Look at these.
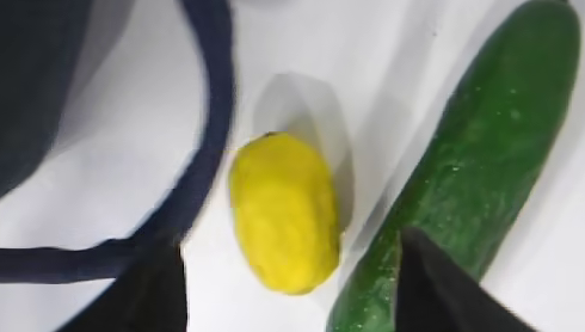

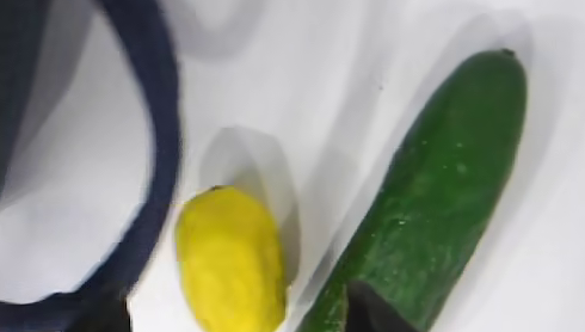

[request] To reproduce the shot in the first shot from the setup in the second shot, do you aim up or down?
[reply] down
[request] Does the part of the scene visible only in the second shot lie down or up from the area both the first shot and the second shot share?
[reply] up
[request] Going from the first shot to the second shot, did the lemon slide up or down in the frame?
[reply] down
